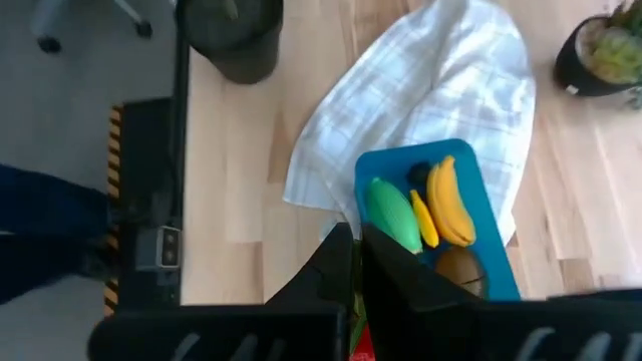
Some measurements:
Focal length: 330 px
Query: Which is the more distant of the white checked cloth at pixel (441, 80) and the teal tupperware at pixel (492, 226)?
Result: the white checked cloth
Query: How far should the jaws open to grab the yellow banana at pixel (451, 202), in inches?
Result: 1.4 inches
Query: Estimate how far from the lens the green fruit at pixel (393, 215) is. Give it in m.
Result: 0.336 meters
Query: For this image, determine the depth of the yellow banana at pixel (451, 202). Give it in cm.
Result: 35.2 centimeters
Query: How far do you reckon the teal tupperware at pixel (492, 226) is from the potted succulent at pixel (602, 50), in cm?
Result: 26.0 centimeters
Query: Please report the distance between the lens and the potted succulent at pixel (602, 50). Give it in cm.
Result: 38.1 centimeters
